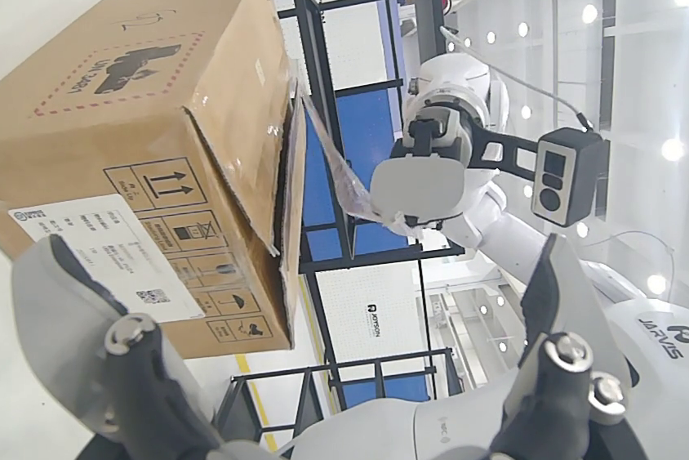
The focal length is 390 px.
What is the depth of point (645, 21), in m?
3.87
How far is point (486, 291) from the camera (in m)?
5.63
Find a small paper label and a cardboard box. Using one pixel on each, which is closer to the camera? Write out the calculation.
Small paper label: pixel (100, 231), depth ≈ 23.6 cm
Cardboard box: pixel (151, 135), depth ≈ 19.0 cm
Compare the depths: 19.0 < 23.6
Closer to the camera: cardboard box
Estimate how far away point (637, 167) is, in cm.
433.5
